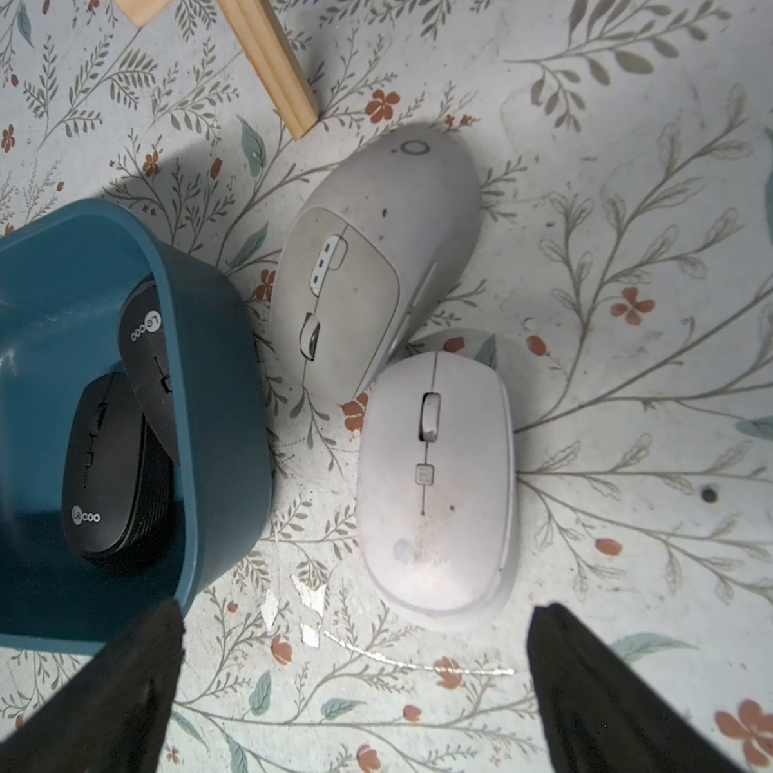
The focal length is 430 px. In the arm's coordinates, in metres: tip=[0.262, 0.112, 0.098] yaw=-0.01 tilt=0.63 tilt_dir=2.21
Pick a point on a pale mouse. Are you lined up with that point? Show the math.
Pale mouse: pixel (436, 476)
Going straight down, the gripper lands at: (431, 542)
Offset right in the image ≈ 0.001 m
Offset up in the image ≈ 0.020 m
Image right, in the arm's axes = (cos(yaw), sin(yaw)) = (cos(-0.01), sin(-0.01)) = (1.000, -0.010)
Image up, in the arm's axes = (-sin(yaw), cos(yaw)) = (0.010, 1.000)
Move = offset right * image right + offset up * image up = 0.001 * (1.000, -0.010) + 0.020 * (0.010, 1.000) = (0.001, 0.020) m
Target = tip + move = (0.262, 0.112) + (0.001, 0.020) = (0.263, 0.132) m
Distance to move = sqrt(0.001^2 + 0.020^2) = 0.02002 m
Lined up (within 0.02 m)? 0.02002 >= 0.02, so no
